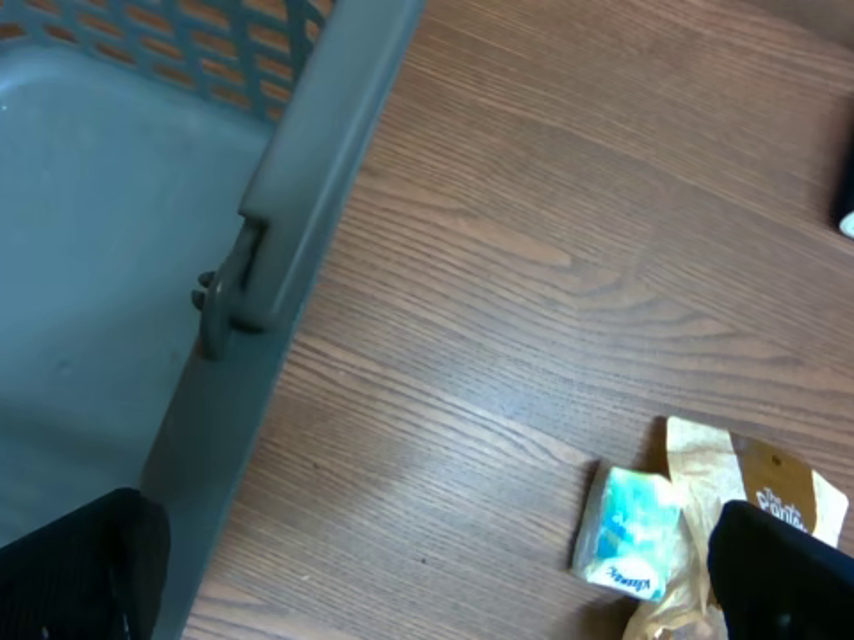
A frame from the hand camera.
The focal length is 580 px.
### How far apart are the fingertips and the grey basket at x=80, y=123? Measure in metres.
About 0.40 m

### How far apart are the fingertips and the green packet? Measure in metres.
About 0.30 m

